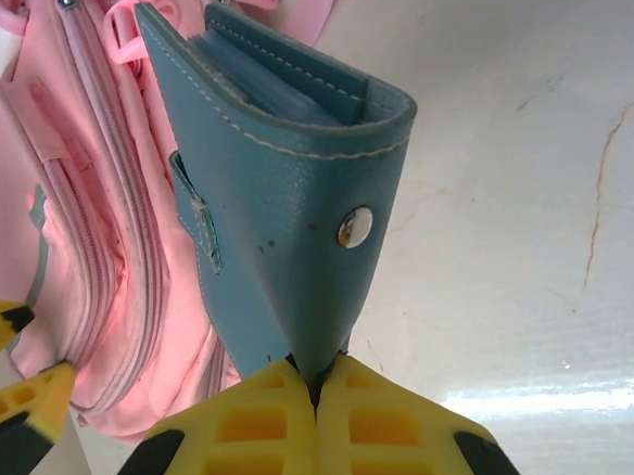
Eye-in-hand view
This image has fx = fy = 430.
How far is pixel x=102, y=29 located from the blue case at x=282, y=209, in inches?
8.2 inches

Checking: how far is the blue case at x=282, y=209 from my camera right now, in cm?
6.8 centimetres

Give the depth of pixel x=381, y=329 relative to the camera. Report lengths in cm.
25.0 centimetres

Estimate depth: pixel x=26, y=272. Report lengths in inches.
10.6 inches

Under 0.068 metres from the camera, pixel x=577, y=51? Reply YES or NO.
NO

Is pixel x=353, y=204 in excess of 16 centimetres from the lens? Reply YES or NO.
NO

